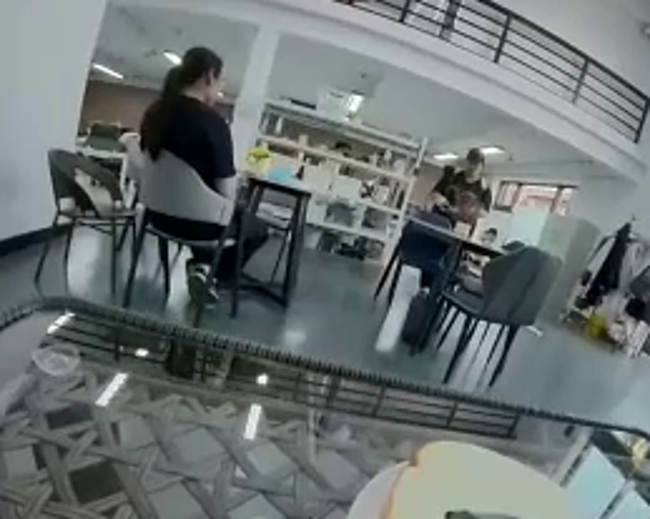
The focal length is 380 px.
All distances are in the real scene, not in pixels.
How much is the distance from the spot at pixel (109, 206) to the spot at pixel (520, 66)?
~16.0 feet
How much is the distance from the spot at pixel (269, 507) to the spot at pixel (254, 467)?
~0.1 feet
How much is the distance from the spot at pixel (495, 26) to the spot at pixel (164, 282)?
~15.8 feet
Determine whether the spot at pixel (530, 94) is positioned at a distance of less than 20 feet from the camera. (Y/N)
Y
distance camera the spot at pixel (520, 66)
~14.4 feet
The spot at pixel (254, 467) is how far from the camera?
~0.7 feet
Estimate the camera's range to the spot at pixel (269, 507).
~0.6 feet
